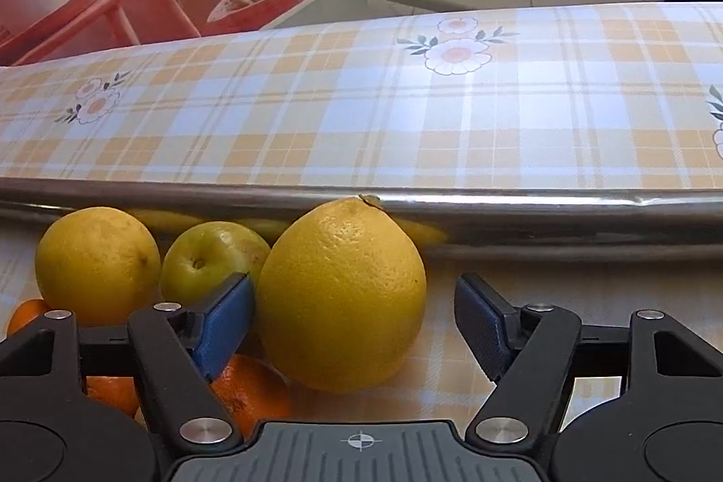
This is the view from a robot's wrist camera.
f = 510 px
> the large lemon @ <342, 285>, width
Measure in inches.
Approx. 1.8 in
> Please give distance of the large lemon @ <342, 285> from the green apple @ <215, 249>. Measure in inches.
Approx. 2.7 in
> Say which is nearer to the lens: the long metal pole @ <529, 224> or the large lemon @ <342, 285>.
The large lemon
